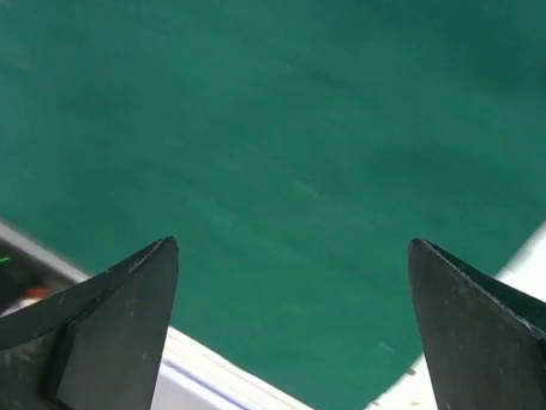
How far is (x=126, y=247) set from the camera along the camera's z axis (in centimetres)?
39.3

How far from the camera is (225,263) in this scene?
343mm

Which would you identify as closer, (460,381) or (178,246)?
(460,381)

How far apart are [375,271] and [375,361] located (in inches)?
3.40

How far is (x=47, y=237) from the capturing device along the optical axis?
0.451 m

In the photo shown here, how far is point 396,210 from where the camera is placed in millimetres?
245

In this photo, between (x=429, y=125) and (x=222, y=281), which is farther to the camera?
(x=222, y=281)

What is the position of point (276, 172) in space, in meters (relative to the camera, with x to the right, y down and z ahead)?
(0.002, -0.019, 0.268)

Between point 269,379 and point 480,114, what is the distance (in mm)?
301

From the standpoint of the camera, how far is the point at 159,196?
0.333 m

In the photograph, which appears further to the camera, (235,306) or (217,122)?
(235,306)

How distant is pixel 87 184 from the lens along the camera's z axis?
36.7 cm

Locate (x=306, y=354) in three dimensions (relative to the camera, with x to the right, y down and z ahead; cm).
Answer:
(2.6, 11.3, 36.1)

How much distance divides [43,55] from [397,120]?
9.07 inches

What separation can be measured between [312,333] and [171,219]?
131 mm

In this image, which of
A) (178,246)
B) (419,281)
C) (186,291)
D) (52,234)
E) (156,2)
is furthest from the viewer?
(52,234)

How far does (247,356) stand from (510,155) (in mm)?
285

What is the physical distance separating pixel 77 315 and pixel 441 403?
3.40 inches

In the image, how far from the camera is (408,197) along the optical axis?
0.776 ft

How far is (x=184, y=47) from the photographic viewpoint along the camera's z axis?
0.814 feet

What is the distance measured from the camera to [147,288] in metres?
0.119

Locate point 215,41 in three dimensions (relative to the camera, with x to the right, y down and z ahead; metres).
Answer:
(-0.029, -0.083, 0.237)

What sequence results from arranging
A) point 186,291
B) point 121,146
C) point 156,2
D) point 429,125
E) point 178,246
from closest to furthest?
point 429,125 → point 156,2 → point 121,146 → point 178,246 → point 186,291
